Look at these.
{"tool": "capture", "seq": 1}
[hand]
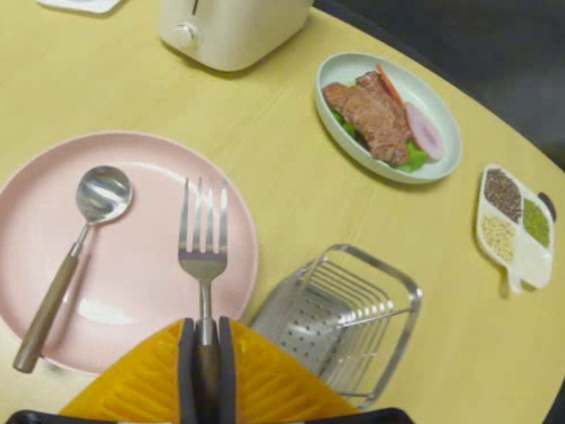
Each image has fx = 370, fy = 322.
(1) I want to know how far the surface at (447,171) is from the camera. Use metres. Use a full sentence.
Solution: The surface at (447,171) lies at roughly 0.385 metres from the camera.
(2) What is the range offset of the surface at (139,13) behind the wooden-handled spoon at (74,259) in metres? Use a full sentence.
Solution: The distance from the camera to the surface at (139,13) exceeds that to the wooden-handled spoon at (74,259) by 0.191 metres.
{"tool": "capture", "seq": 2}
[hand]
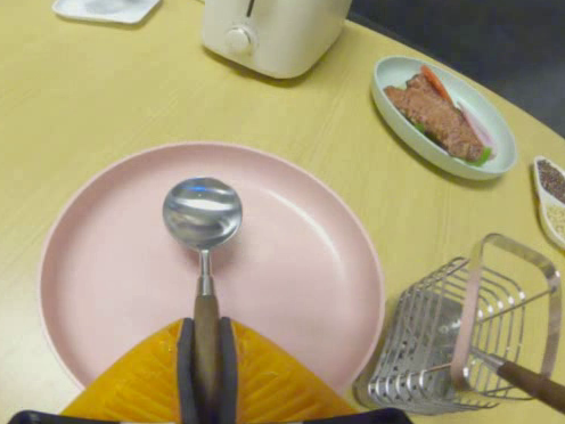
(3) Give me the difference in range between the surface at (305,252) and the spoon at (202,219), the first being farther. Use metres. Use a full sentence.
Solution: The depth of the surface at (305,252) exceeds that of the spoon at (202,219) by 0.061 metres.
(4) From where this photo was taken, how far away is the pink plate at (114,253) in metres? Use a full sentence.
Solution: The pink plate at (114,253) sits 0.219 metres from the camera.
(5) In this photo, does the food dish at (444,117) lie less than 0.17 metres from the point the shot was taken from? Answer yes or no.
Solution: no
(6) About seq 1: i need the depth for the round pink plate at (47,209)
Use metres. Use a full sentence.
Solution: The round pink plate at (47,209) has a depth from the camera of 0.256 metres.
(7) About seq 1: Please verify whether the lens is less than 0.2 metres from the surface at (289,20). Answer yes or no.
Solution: no
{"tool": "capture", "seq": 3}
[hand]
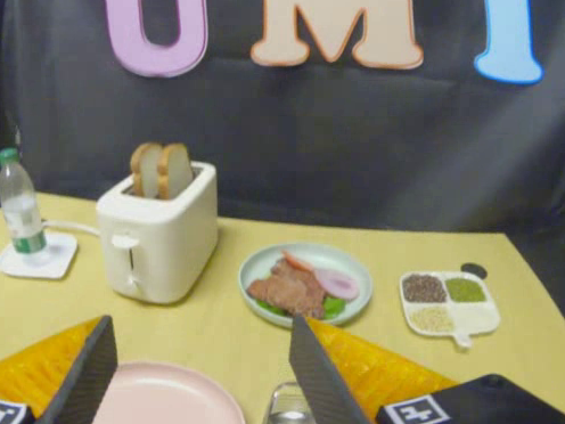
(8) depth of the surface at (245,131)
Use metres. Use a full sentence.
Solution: The distance from the camera to the surface at (245,131) is 0.727 metres.
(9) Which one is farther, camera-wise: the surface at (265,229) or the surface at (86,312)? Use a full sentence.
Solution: Out of the surface at (265,229) and the surface at (86,312), the one further from the camera is the surface at (265,229).
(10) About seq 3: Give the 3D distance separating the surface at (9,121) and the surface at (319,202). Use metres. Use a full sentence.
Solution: Taking depth into account, the surface at (9,121) and the surface at (319,202) are 0.829 metres apart.
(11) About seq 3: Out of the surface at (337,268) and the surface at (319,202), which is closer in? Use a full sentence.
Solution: Of the surface at (337,268) and the surface at (319,202), the one in front from the camera's view is the surface at (337,268).
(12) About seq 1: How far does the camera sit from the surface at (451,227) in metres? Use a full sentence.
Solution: The range from the camera to the surface at (451,227) is 0.385 metres.
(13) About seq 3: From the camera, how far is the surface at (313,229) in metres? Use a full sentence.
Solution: Along the camera's viewing axis, the surface at (313,229) is 0.729 metres out.
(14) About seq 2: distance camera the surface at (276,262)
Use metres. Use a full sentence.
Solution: The surface at (276,262) is at a depth of 0.249 metres.
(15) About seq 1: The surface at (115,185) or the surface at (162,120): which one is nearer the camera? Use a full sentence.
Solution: Between the surface at (115,185) and the surface at (162,120), the one closer to the camera is the surface at (115,185).
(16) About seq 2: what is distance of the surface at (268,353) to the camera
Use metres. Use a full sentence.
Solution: Seen from the camera, the surface at (268,353) lies at a depth of 0.124 metres.
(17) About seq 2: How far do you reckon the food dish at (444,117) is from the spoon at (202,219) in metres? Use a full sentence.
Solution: Between the food dish at (444,117) and the spoon at (202,219), the distance is 0.286 metres.
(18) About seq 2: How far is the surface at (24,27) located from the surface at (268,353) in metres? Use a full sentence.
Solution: The vector from the surface at (24,27) to the surface at (268,353) has a length of 0.507 metres.
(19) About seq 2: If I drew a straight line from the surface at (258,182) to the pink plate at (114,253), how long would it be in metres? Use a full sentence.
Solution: As the crow flies, the surface at (258,182) to the pink plate at (114,253) is 0.121 metres.
